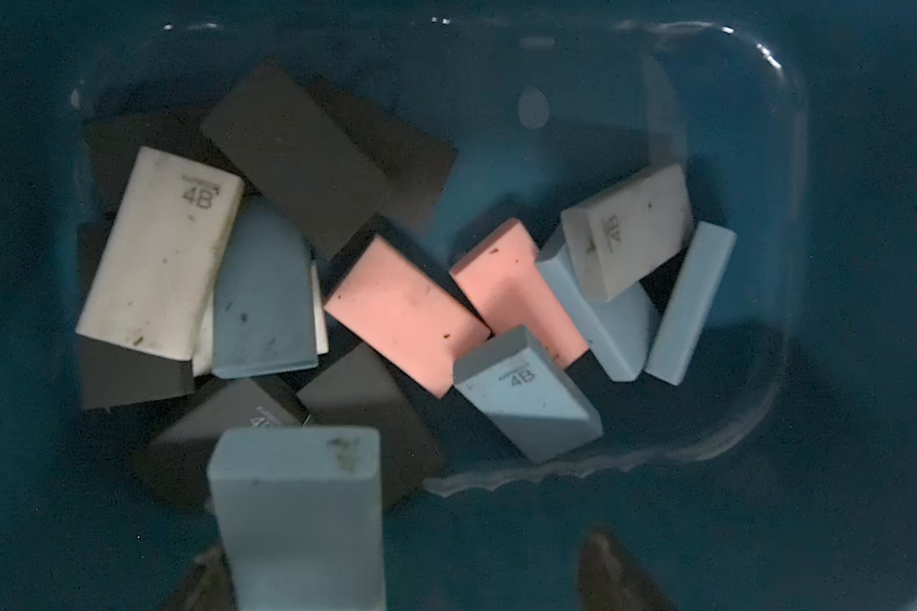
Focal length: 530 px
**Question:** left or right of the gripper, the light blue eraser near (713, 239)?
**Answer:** The light blue eraser near (713, 239)? right.

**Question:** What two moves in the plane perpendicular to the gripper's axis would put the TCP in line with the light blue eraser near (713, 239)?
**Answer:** It's 8.4 centimetres to the right and 2.4 centimetres up in the gripper's frame.

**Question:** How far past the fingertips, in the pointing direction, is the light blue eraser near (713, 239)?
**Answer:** About 7.4 centimetres.

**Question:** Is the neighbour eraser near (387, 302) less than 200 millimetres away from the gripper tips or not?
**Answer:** yes

